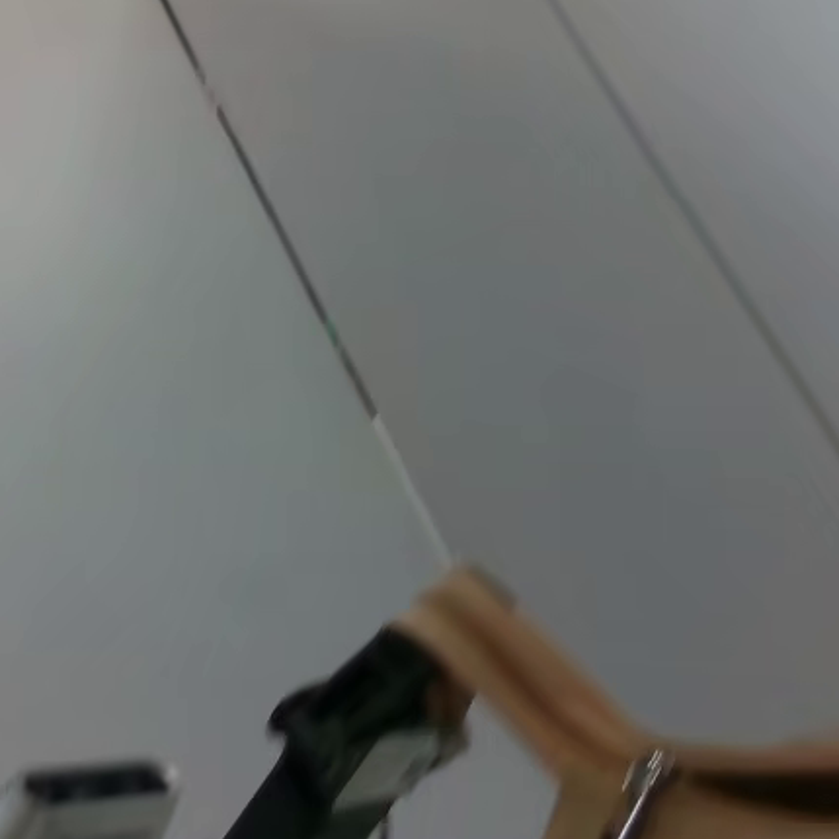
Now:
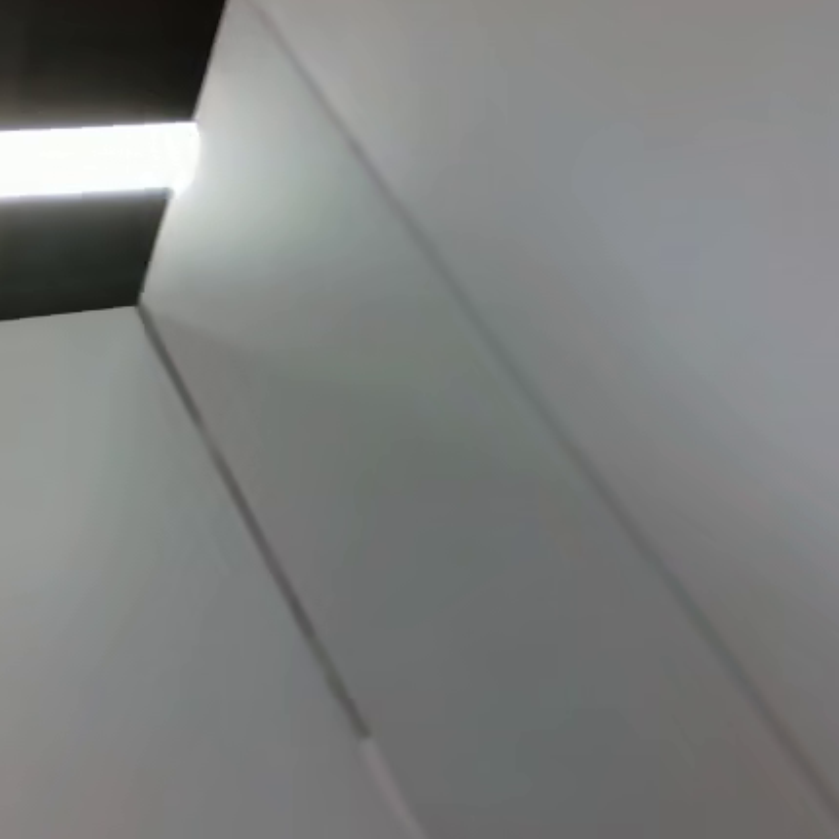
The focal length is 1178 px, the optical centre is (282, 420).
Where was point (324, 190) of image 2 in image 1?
out of view
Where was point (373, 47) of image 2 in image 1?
out of view
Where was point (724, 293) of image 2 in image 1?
out of view
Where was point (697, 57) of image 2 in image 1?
out of view
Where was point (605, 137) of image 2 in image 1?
out of view
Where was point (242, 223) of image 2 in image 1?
out of view
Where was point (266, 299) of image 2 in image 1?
out of view
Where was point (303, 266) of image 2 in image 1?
out of view
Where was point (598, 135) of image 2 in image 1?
out of view
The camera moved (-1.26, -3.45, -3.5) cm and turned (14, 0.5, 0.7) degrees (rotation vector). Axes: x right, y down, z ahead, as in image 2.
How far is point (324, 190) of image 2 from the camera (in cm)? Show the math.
Same point in image 1: out of view, so can't triangulate
Estimated depth ~ 98.0 cm
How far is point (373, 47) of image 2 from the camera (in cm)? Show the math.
Same point in image 1: out of view, so can't triangulate
Estimated depth ~ 89.8 cm
